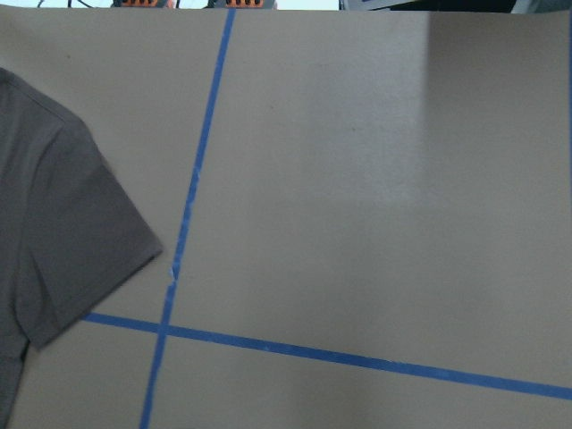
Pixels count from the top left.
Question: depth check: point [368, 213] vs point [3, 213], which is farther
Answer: For point [368, 213] versus point [3, 213], the deeper object is point [3, 213].

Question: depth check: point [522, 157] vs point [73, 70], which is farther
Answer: For point [522, 157] versus point [73, 70], the deeper object is point [73, 70].

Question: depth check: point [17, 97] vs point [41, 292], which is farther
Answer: For point [17, 97] versus point [41, 292], the deeper object is point [17, 97].

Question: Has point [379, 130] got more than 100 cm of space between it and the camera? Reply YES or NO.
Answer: NO

